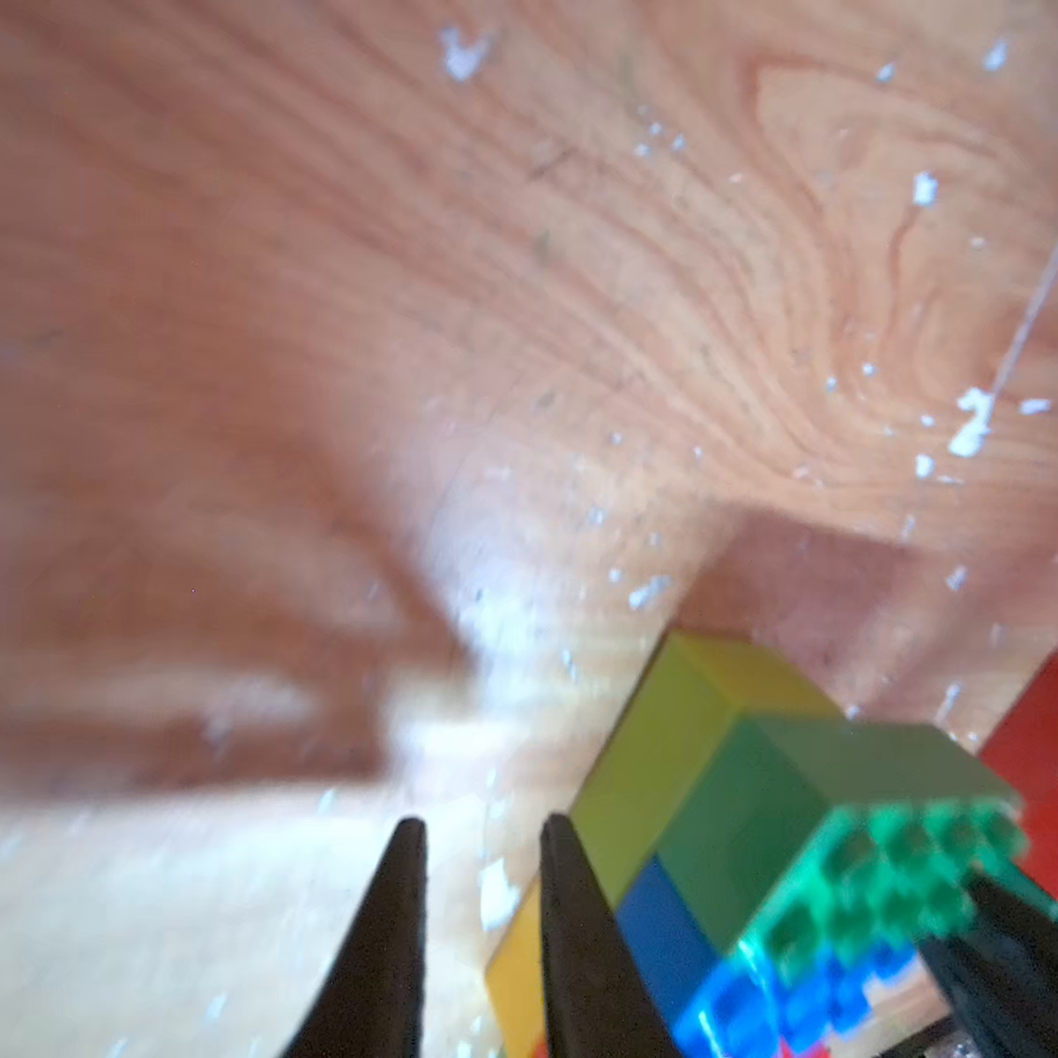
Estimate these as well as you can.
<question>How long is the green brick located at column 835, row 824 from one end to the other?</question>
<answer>~6.6cm.</answer>
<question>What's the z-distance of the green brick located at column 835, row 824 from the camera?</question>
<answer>~8.5cm.</answer>
